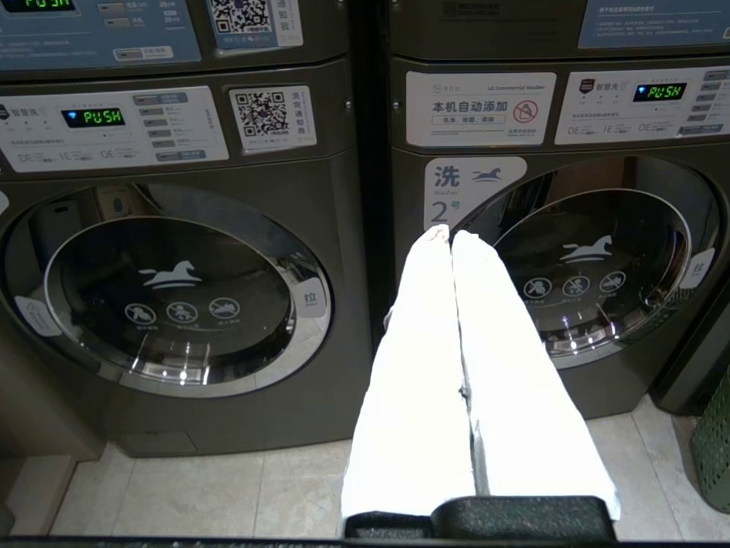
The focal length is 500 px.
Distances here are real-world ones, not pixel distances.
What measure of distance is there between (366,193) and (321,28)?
0.279 meters

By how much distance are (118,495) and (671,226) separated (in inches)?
54.46

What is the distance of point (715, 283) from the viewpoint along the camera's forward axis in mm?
991

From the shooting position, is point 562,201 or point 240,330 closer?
point 562,201

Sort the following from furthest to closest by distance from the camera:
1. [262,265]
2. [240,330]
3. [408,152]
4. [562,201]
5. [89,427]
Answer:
1. [89,427]
2. [240,330]
3. [262,265]
4. [562,201]
5. [408,152]

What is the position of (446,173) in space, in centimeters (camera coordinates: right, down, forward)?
(12.0, -14.8, 73.9)

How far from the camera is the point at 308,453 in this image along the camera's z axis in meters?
1.318

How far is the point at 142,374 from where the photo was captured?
3.465ft

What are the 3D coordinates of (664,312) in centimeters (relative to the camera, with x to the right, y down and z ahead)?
(61.9, 7.8, 100.1)

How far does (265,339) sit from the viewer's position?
1013mm

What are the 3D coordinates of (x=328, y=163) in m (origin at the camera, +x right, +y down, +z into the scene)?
(-0.052, -0.159, 0.737)

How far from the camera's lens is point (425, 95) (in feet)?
2.151

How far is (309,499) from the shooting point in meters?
1.238

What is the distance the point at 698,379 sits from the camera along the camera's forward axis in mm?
1187

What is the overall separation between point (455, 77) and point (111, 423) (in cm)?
109.3

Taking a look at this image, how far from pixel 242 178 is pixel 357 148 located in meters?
0.170

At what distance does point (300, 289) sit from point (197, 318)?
207 millimetres

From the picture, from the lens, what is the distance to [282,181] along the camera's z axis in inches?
29.43

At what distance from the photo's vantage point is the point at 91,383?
1.099 metres

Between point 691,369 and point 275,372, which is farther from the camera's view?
point 691,369

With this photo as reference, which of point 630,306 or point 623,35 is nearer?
point 623,35

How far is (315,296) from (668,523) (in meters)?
0.990

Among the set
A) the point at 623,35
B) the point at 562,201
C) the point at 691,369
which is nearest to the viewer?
the point at 623,35
